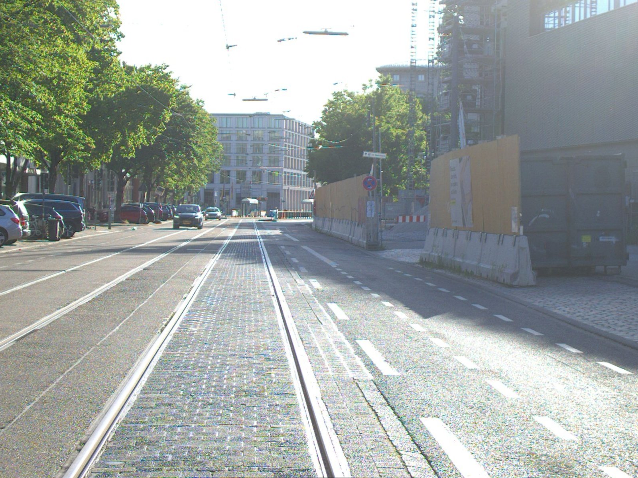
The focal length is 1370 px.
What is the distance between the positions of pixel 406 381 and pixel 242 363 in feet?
5.78

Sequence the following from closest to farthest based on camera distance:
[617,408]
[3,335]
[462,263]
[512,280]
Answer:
1. [617,408]
2. [3,335]
3. [512,280]
4. [462,263]

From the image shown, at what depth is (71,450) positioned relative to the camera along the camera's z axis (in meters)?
8.34

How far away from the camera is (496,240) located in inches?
1225

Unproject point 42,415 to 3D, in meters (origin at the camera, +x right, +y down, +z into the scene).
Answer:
(-1.94, 1.23, 9.54)

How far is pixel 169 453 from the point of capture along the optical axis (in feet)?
27.3

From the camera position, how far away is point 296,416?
387 inches

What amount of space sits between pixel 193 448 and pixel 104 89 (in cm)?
5687

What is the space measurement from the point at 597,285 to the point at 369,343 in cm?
1270

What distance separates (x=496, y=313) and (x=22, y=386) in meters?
10.4

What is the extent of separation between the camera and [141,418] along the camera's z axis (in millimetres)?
9705

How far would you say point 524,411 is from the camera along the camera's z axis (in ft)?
34.6

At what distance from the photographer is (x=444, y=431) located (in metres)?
9.16

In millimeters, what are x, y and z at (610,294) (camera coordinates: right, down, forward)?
(5193, 975, 24449)

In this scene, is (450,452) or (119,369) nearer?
(450,452)

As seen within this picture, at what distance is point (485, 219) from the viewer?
3256cm

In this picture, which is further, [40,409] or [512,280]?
[512,280]

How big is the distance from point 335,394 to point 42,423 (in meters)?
2.65

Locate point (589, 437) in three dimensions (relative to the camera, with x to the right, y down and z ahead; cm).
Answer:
(188, 137, 953)

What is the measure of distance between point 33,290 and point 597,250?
13.5 m

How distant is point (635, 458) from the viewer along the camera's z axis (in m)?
8.80

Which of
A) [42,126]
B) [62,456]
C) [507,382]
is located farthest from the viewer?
[42,126]

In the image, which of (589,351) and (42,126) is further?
(42,126)
